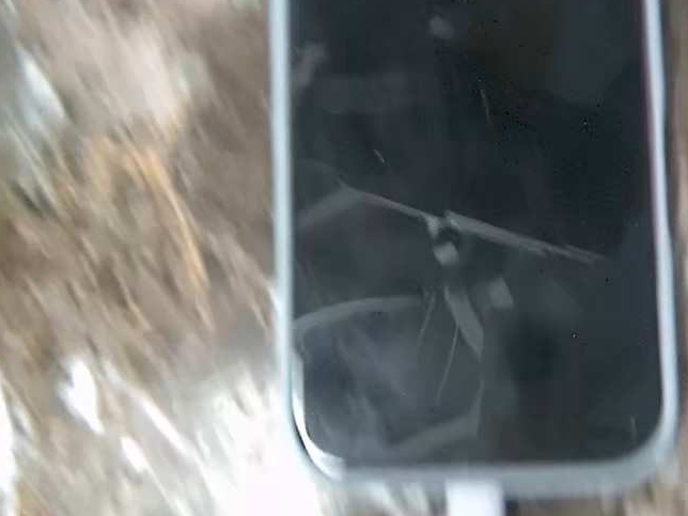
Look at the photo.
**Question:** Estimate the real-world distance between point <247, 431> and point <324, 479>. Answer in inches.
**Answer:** About 0.7 inches.

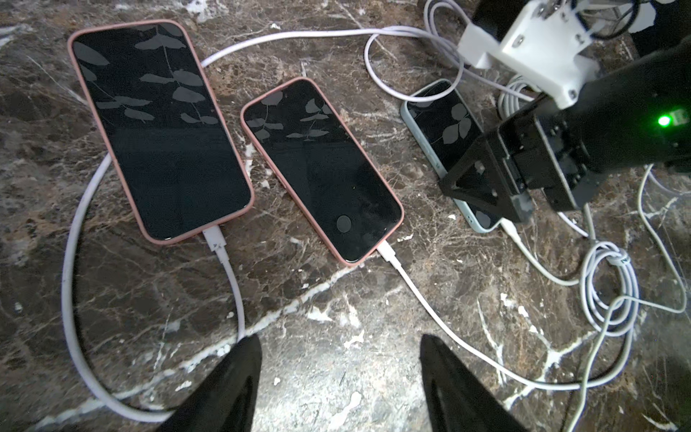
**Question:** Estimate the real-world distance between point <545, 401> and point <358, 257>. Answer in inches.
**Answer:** About 8.8 inches.

